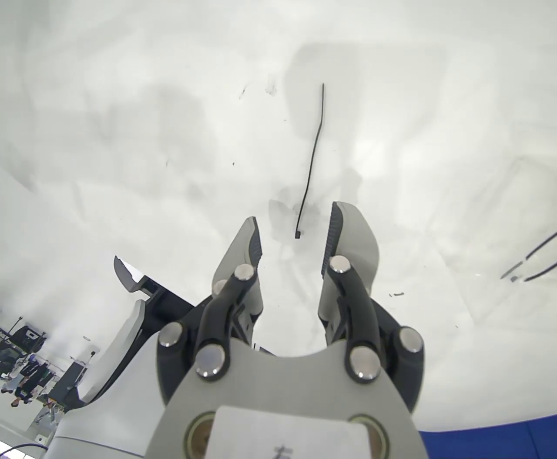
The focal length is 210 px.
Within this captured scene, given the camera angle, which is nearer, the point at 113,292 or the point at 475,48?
the point at 475,48

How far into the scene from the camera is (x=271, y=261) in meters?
0.177

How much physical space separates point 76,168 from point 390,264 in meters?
0.264

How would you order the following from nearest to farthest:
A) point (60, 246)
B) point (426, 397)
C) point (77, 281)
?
point (426, 397) → point (60, 246) → point (77, 281)

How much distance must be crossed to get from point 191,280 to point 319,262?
0.139 metres

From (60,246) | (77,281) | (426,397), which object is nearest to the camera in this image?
(426,397)

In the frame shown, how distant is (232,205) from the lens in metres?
0.151

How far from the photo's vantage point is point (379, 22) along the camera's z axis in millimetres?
84

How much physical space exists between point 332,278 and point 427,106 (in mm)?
93

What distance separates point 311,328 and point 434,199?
6.99 inches

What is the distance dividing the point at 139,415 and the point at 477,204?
494mm

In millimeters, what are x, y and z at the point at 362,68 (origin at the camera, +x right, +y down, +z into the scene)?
(35, -69, 94)

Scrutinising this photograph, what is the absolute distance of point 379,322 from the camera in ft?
0.230

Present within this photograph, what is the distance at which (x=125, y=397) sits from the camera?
0.297 metres

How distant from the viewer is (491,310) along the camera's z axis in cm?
16.4

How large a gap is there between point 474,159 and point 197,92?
152 millimetres

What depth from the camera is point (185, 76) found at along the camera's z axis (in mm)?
109

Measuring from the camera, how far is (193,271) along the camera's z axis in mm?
206

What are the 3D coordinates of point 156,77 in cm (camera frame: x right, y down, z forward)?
(-7.3, -8.0, 11.2)

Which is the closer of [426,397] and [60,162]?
[60,162]

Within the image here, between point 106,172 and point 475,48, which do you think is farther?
point 106,172

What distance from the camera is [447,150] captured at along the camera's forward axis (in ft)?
0.348

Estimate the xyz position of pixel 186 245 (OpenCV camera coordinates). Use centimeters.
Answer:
(-8.9, 2.4, 18.6)
